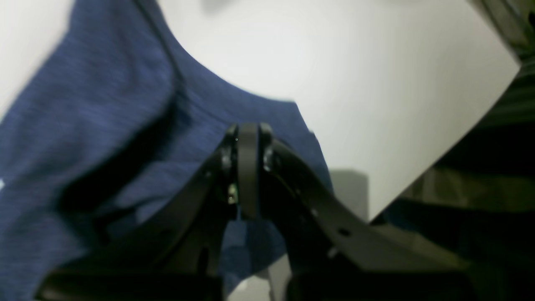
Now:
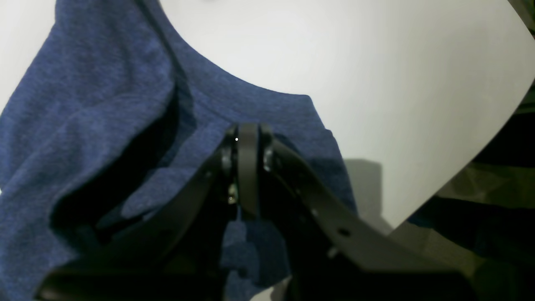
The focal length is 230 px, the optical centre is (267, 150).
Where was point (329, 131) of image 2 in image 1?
[312, 134]
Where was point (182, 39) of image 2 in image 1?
[182, 48]
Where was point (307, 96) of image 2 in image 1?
[294, 102]
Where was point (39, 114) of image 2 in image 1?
[45, 111]
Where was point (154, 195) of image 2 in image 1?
[149, 188]
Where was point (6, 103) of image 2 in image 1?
[13, 100]
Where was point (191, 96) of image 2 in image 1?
[188, 98]
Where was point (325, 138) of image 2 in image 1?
[308, 140]
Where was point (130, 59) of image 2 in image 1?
[134, 64]
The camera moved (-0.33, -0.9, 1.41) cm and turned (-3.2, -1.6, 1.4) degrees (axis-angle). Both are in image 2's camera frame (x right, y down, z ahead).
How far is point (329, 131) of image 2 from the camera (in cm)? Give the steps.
Match in image 1: (312, 134)
Lens distortion: small
Corrected for the turn = (312, 134) rotated by (3.2, 1.6, -1.4) degrees = (318, 120)
Shift in x = 318 - 329 = -11 px
Pixels from centre = 318 - 267 = 51 px
Depth = (focal length × move right - pixels from centre × move ahead) / shift = (230 × (-0.33) - 51 × 1.41) / (-11) = (-75.9 - 71.91) / (-11) = -147.81 / (-11) = 13.4 cm
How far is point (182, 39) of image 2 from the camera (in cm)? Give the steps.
Match in image 1: (182, 48)
Lens distortion: small
Corrected for the turn = (182, 48) rotated by (3.2, 1.6, -1.4) degrees = (184, 35)
Shift in y = 35 - 39 = -4 px, too small to triangulate
Depth by eye ≈ 14.7 cm
